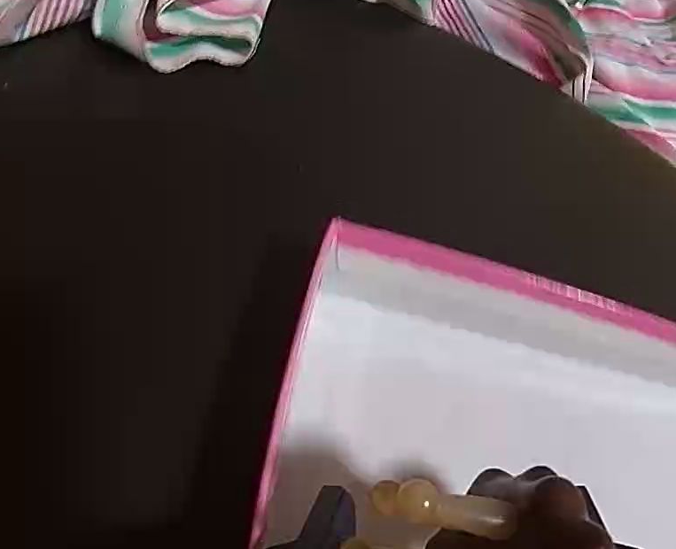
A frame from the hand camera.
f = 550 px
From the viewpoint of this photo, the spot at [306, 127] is 23.4 centimeters away.
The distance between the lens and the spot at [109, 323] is 15.6 centimeters.
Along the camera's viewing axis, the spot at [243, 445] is 14.2 centimeters out.
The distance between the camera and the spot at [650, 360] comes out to 17.5 centimeters.
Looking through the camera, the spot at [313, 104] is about 24.5 centimeters away.
